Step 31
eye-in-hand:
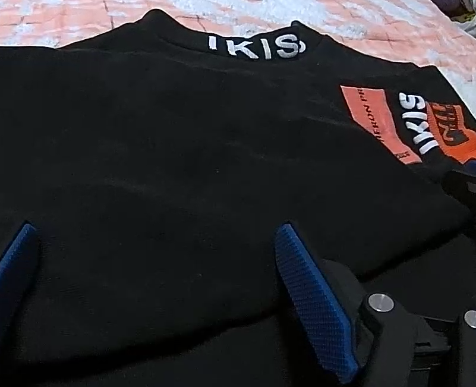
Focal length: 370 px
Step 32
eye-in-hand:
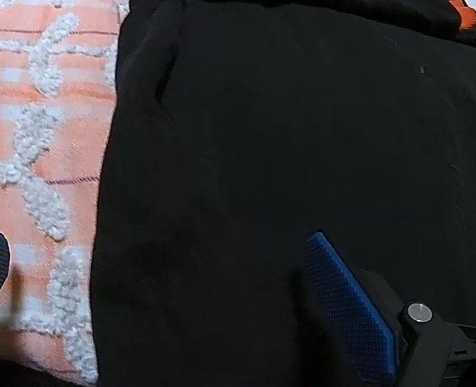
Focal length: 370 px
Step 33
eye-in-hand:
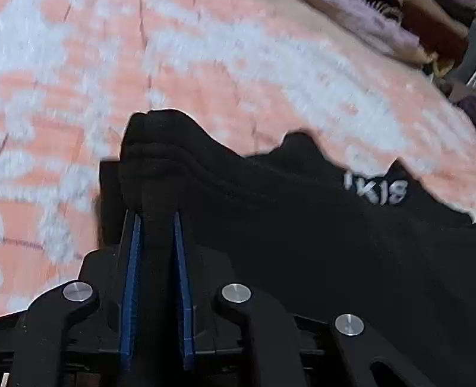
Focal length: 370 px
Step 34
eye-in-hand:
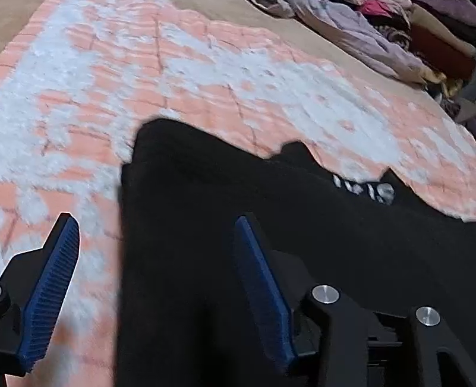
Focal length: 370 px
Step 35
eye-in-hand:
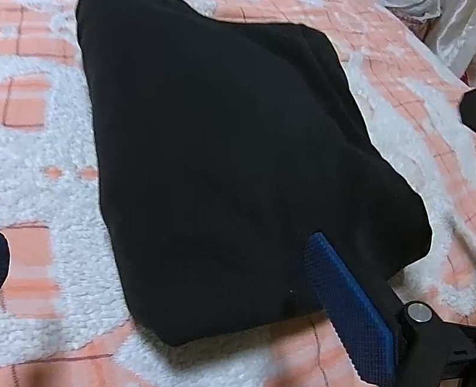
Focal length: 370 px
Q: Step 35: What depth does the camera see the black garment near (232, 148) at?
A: 18.0 cm from the camera.
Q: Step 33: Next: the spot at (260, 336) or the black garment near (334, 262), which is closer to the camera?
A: It looks like the spot at (260, 336) is nearer.
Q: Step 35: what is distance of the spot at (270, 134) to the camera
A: Somewhere near 19.4 cm.
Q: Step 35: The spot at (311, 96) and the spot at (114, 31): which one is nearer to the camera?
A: The spot at (114, 31), it seems.
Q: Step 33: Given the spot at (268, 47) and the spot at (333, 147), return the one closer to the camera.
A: Pretty sure it's the spot at (333, 147).
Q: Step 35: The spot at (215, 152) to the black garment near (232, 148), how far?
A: roughly 1.0 cm
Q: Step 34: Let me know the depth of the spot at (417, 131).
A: 62.4 cm.
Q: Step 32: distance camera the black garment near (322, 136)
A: 15.7 cm.
